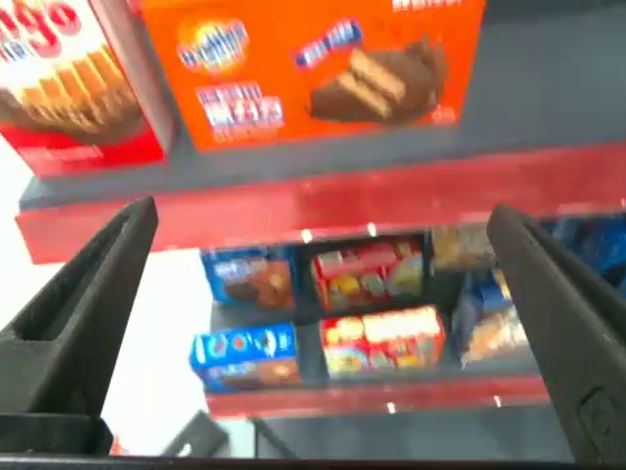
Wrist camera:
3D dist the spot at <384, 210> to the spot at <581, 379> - 7.3 inches.
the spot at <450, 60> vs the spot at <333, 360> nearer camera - The spot at <450, 60>.
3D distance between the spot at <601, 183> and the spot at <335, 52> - 7.0 inches.
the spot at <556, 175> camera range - 10.3 inches.
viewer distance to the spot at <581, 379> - 3.5 inches.
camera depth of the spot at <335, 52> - 9.1 inches.
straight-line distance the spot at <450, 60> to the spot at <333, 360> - 15.7 inches.
